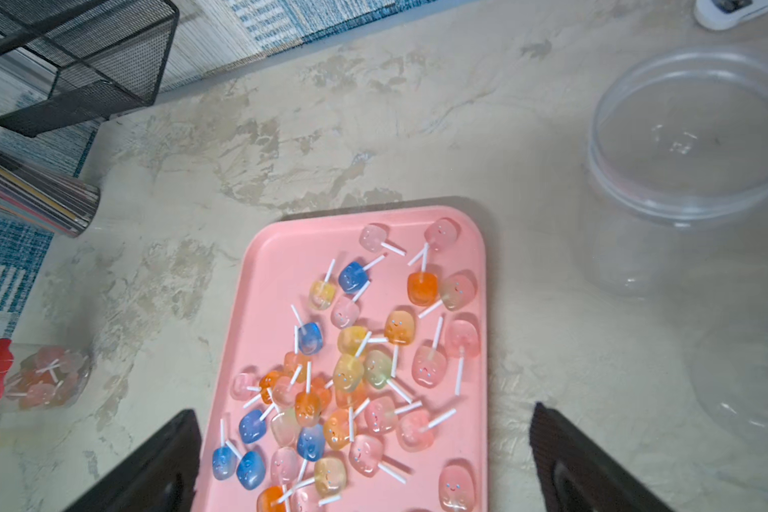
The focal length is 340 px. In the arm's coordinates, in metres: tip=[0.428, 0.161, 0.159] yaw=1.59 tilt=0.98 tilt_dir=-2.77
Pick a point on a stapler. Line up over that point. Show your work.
Stapler: pixel (738, 1)
Spot straight below the gripper: (471, 421)
Error right in the picture ≈ 0.190 m
Error up in the picture ≈ 0.221 m
Picture right, in the arm's axes = (cos(yaw), sin(yaw)) = (cos(1.59), sin(1.59)) = (-0.019, 1.000)
Picture up, in the arm's axes = (-sin(yaw), cos(yaw)) = (-1.000, -0.019)
Move = error right × picture right + error up × picture up = 0.190 × (-0.019, 1.000) + 0.221 × (-1.000, -0.019) = (-0.225, 0.186) m
New position = tip + move = (0.428, 0.161) + (-0.225, 0.186) = (0.203, 0.347) m
Distance to move = √((-0.225)² + 0.186²) = 0.292 m
Already lined up (within 0.02 m)? 0.292 ≥ 0.02, so no
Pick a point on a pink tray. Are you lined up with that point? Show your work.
Pink tray: pixel (291, 250)
Spot straight below the gripper: (471, 421)
Error right in the picture ≈ -0.152 m
Error up in the picture ≈ 0.131 m
Picture right, in the arm's axes = (cos(yaw), sin(yaw)) = (cos(1.59), sin(1.59)) = (-0.019, 1.000)
Picture up, in the arm's axes = (-sin(yaw), cos(yaw)) = (-1.000, -0.019)
Move = error right × picture right + error up × picture up = -0.152 × (-0.019, 1.000) + 0.131 × (-1.000, -0.019) = (-0.128, -0.154) m
New position = tip + move = (0.428, 0.161) + (-0.128, -0.154) = (0.300, 0.007) m
Distance to move = √((-0.128)² + (-0.154)²) = 0.200 m
Lined up (within 0.02 m)? 0.200 ≥ 0.02, so no
